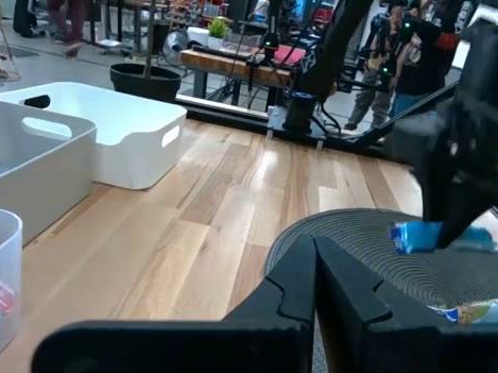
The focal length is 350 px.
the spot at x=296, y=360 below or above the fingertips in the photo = below
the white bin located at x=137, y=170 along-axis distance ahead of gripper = 0.304 metres
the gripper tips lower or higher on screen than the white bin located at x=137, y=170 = lower
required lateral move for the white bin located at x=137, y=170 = left
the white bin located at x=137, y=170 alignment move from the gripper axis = 0.193 metres left / 0.059 metres down
